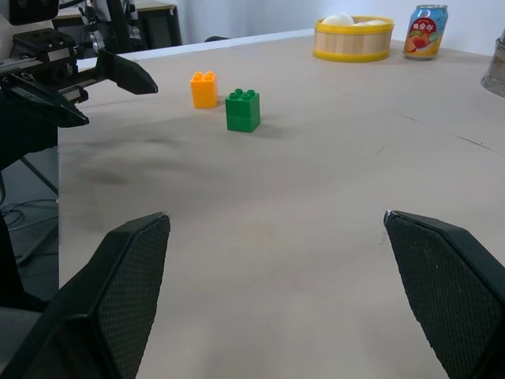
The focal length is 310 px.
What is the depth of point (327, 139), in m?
0.329
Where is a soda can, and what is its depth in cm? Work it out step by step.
Pixel: (425, 30)
Edge pixels: (408, 27), (442, 35)
Span in the image = sqrt((442 - 408)^2 + (35 - 27)^2) = 35 px
True span: about 6.2 cm
Distance = focal length * true span / span in the image = 310 * 6.2 / 35 = 54.9 cm
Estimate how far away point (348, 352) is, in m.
0.134
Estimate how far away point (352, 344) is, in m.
0.136
